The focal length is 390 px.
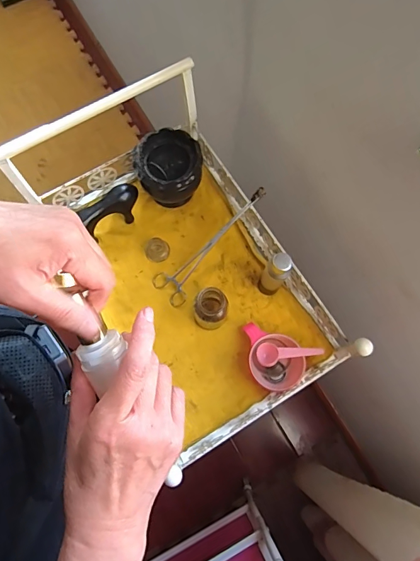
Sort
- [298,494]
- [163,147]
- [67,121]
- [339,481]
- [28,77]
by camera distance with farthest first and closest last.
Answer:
[28,77], [298,494], [339,481], [163,147], [67,121]

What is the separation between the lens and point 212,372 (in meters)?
0.641

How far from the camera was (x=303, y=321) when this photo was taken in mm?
671

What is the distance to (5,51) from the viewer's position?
1.507 metres

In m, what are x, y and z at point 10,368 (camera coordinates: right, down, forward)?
(-0.186, 0.081, 0.359)

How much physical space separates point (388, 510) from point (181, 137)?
0.720 metres

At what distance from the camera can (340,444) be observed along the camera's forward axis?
3.783 feet

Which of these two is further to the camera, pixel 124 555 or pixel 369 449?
pixel 369 449

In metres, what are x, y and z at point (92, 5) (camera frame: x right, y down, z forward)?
(-0.545, -1.271, 1.741)

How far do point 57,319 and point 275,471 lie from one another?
1.085 m

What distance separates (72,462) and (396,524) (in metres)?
0.596

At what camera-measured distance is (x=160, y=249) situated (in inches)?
27.12

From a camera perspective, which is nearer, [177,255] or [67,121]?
[67,121]

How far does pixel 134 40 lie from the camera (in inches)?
73.56

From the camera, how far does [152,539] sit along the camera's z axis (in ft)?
3.697

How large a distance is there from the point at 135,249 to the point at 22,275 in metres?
0.467

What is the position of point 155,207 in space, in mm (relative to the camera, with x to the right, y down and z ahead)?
(-104, -139, 727)

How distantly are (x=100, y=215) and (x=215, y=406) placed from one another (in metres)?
0.373

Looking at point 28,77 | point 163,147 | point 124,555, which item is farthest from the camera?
point 28,77

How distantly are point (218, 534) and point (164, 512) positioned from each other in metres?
0.239

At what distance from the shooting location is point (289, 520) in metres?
1.101

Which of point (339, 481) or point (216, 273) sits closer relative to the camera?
point (216, 273)

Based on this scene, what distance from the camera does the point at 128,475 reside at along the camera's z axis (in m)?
0.262
